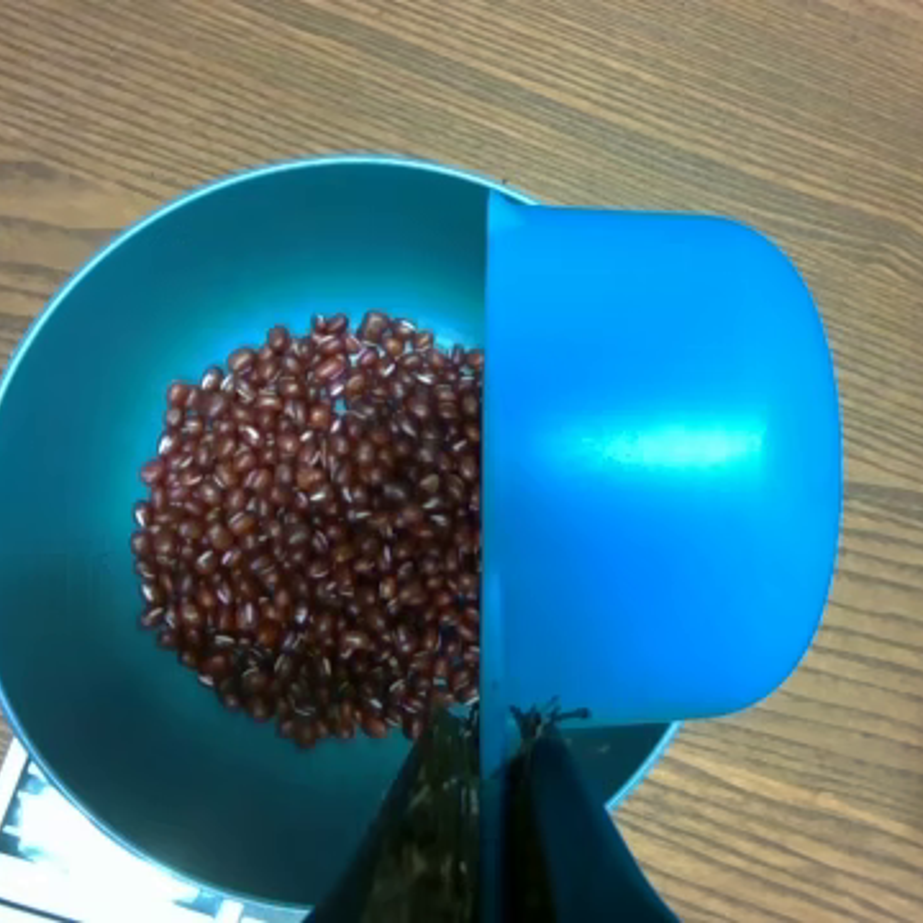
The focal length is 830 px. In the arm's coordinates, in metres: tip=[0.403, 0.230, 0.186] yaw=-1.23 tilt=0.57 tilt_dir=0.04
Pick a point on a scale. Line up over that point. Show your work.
Scale: at (49, 870)
Spot straight below the gripper: (421, 635)
Offset right in the image ≈ -0.105 m
Offset up in the image ≈ -0.070 m
Image right, in the arm's axes = (cos(yaw), sin(yaw)) = (cos(-1.23), sin(-1.23)) = (0.334, -0.942)
Image up, in the arm's axes = (-sin(yaw), cos(yaw)) = (0.942, 0.334)
Move = offset right × image right + offset up × image up = -0.105 × (0.334, -0.942) + (-0.070) × (0.942, 0.334) = (-0.101, 0.076) m
Target = tip + move = (0.403, 0.230) + (-0.101, 0.076) = (0.302, 0.306) m
Distance to move = √((-0.101)² + 0.076²) = 0.126 m
Lined up before the move (within 0.02 m)? 0.126 ≥ 0.02, so no
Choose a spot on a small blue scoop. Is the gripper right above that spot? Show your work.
Small blue scoop: at (660, 465)
Spot straight below the gripper: (421, 635)
Offset right in the image ≈ 0.015 m
Offset up in the image ≈ 0.033 m
Image right, in the arm's axes = (cos(yaw), sin(yaw)) = (cos(-1.23), sin(-1.23)) = (0.334, -0.942)
Image up, in the arm's axes = (-sin(yaw), cos(yaw)) = (0.942, 0.334)
Move = offset right × image right + offset up × image up = 0.015 × (0.334, -0.942) + 0.033 × (0.942, 0.334) = (0.036, -0.003) m
Target = tip + move = (0.403, 0.230) + (0.036, -0.003) = (0.439, 0.227) m
Distance to move = √(0.036² + (-0.003)²) = 0.036 m
Lined up (within 0.02 m)? 0.036 ≥ 0.02, so no
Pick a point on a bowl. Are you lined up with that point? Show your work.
Bowl: at (329, 234)
Spot straight below the gripper: (421, 635)
Offset right in the image ≈ -0.028 m
Offset up in the image ≈ 0.104 m
Image right, in the arm's axes = (cos(yaw), sin(yaw)) = (cos(-1.23), sin(-1.23)) = (0.334, -0.942)
Image up, in the arm's axes = (-sin(yaw), cos(yaw)) = (0.942, 0.334)
Move = offset right × image right + offset up × image up = -0.028 × (0.334, -0.942) + 0.104 × (0.942, 0.334) = (0.089, 0.061) m
Target = tip + move = (0.403, 0.230) + (0.089, 0.061) = (0.492, 0.291) m
Distance to move = √(0.089² + 0.061²) = 0.108 m
Lined up (within 0.02 m)? 0.108 ≥ 0.02, so no
